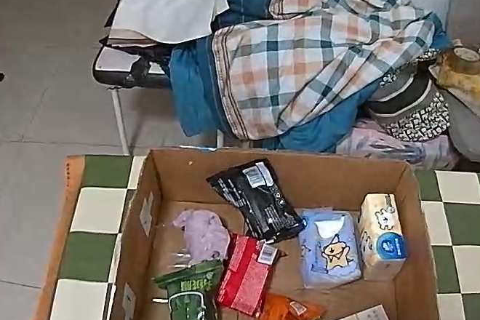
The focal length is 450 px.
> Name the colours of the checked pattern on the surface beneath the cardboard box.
Green and cream
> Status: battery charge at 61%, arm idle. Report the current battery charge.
The battery charge is at 61%.
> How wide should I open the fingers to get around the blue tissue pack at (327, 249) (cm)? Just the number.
7.3
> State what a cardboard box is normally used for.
Storing or carrying things
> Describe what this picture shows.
An open cardboard box holding several colourful packets sits on a checked surface, with a pile of cloth, including a plaid one, behind it.
